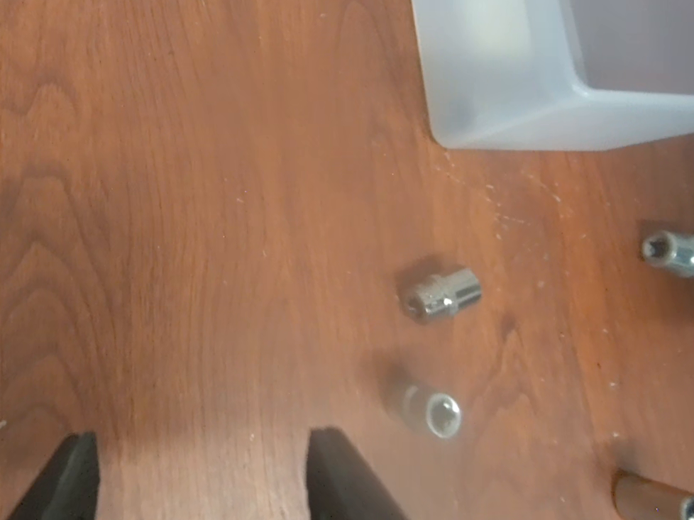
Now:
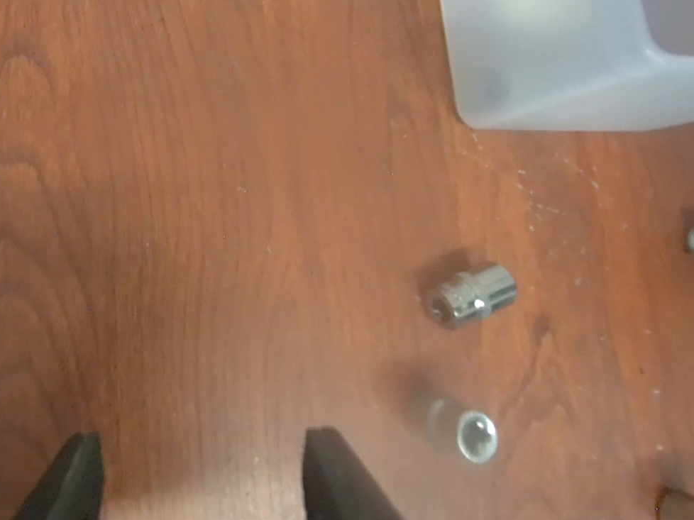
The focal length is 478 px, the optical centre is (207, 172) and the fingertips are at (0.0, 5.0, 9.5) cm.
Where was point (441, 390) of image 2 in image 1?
[415, 378]
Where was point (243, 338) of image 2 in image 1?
[241, 330]
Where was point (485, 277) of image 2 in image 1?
[453, 279]
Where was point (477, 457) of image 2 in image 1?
[444, 434]
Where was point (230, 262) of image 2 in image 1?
[230, 263]
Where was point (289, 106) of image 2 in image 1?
[282, 128]
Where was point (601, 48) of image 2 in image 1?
[539, 83]
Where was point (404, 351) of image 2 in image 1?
[383, 343]
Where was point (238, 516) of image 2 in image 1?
[236, 485]
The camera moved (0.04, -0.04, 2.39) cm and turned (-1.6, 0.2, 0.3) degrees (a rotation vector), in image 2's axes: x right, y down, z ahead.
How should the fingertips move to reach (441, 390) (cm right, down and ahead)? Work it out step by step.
Same point in image 1: (415, 378)
Lens distortion: small
With the camera's turn undone = (415, 378) rotated by (1.6, -0.2, -0.3) degrees = (412, 361)
Disparity in x = 412 - 441 = -29 px
Pixels from centre = 412 - 207 = 205 px
Depth = (focal length * move right - pixels from centre * move ahead) / disparity = (478 * 0.04 - 205 * 2.39) / (-29) = (19.12 - 489.95) / (-29) = -470.83 / (-29) = 16.2 cm
Right of the camera ~ 7.9 cm
Down from the camera ~ 6.9 cm
Offset = (right, down, depth) - fingertips = (7.9, 6.9, 16.2) - (0.0, 5.0, 9.5) = (7.9, 1.9, 6.7) cm
Would closing now pinch that exact spot? no
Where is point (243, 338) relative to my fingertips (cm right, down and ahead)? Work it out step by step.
Same point in image 1: (241, 330)
Lens distortion: small
With the camera's turn undone = (241, 330) rotated by (1.6, -0.2, -0.3) degrees = (240, 315)
Disparity in y = 315 - 338 = -23 px
Pixels from centre = 315 - 172 = 143 px
Depth = (focal length * move down - pixels from centre * move ahead) / disparity = (478 * (-0.04) - 143 * 2.39) / (-23) = (-19.12 - 341.77) / (-23) = -360.89 / (-23) = 15.7 cm
Right of the camera ~ 1.2 cm
Down from the camera ~ 5.1 cm
Offset = (right, down, depth) - fingertips = (1.2, 5.1, 15.7) - (0.0, 5.0, 9.5) = (1.2, 0.1, 6.2) cm
Would closing now pinch that exact spot? no
